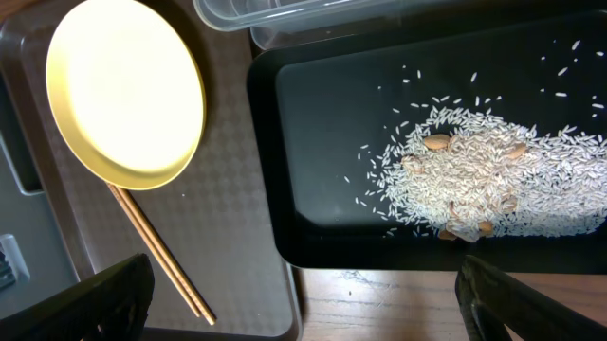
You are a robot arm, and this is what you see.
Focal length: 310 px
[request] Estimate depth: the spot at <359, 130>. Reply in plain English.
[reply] The distance between the lens and the spot at <359, 130> is 26.7cm.
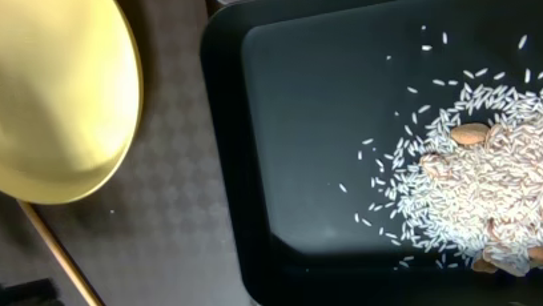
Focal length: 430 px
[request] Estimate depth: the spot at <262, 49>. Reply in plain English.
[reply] The distance between the lens and the spot at <262, 49> is 27.4cm.
